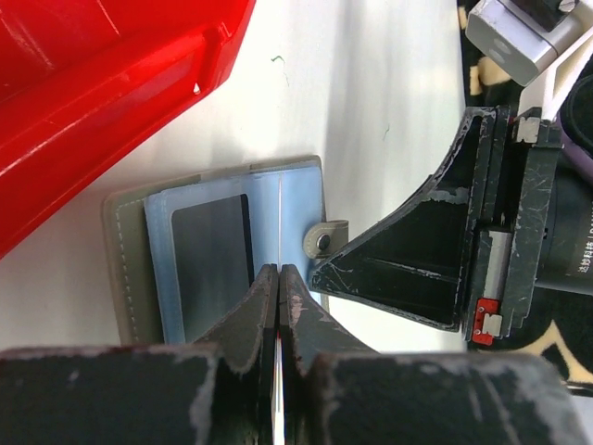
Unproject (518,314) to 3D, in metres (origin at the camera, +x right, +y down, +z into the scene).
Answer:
(0.090, 0.037, 0.163)

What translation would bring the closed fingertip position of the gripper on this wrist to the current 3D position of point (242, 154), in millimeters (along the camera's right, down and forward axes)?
(-20, -52, 42)

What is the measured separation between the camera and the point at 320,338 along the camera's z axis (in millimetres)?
80

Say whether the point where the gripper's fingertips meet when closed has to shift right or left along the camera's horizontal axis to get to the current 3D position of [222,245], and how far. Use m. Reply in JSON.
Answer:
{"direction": "left", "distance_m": 0.026}

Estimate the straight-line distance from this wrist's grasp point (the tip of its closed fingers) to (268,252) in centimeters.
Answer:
5.0

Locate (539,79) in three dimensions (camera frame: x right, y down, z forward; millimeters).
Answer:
(102, -60, 170)

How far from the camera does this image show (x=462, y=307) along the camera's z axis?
0.181 meters

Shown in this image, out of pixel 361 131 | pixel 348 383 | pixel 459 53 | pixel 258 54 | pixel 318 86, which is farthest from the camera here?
pixel 459 53

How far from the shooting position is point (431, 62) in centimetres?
39.6

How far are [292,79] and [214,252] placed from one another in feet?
0.358

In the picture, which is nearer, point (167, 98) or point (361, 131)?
point (167, 98)

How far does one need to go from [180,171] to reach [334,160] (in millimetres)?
121

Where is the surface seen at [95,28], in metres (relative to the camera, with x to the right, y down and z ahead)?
(-0.067, -0.065, 0.131)

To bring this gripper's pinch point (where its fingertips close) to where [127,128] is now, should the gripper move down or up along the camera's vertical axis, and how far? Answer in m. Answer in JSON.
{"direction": "up", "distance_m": 0.045}

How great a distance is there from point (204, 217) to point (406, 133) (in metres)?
0.241

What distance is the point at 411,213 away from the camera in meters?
0.196

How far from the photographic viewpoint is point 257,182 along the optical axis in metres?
0.190

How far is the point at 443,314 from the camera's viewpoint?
0.624 feet

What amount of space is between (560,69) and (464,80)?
33.9 centimetres

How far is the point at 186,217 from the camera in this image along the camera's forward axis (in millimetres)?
157

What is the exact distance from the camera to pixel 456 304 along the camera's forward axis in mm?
181

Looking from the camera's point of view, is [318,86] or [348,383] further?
[318,86]

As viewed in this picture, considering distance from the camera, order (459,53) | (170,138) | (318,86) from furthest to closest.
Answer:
1. (459,53)
2. (318,86)
3. (170,138)

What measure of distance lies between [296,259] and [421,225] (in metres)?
0.066

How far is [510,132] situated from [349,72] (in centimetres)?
13.0

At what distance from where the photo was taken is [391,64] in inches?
12.69

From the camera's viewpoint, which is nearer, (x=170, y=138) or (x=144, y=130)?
(x=144, y=130)
